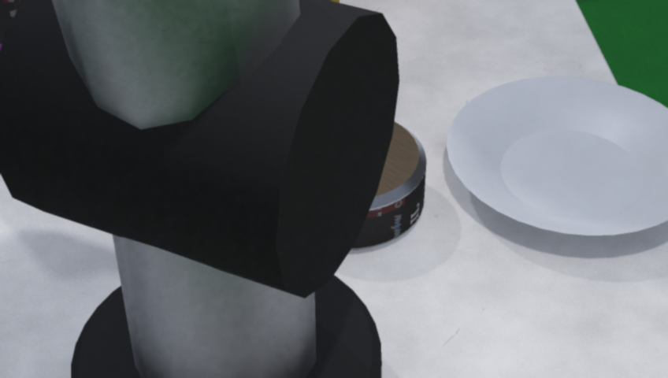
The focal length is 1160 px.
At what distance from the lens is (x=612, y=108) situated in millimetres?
681

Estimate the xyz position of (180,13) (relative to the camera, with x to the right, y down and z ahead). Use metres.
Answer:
(-0.045, -0.052, 0.343)

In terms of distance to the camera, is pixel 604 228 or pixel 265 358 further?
pixel 604 228

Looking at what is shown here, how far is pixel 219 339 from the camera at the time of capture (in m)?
0.45

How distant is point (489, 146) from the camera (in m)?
0.66

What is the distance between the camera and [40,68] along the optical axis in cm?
39.3

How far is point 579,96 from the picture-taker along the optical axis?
68.8cm

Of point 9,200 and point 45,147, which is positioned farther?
point 9,200

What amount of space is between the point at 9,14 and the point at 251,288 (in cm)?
29.2

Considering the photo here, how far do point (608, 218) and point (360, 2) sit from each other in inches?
10.47

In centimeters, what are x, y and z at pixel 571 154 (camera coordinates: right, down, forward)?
(13.6, -2.0, 66.3)

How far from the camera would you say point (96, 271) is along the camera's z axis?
1.962 ft

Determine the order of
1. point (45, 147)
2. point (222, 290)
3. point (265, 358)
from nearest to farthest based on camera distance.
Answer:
point (45, 147) < point (222, 290) < point (265, 358)

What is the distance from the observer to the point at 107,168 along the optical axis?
0.39 meters

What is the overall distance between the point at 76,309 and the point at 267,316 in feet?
0.54

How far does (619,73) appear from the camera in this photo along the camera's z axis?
2109 mm

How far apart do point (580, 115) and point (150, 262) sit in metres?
0.34

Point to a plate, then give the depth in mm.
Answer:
(565, 154), 663 mm
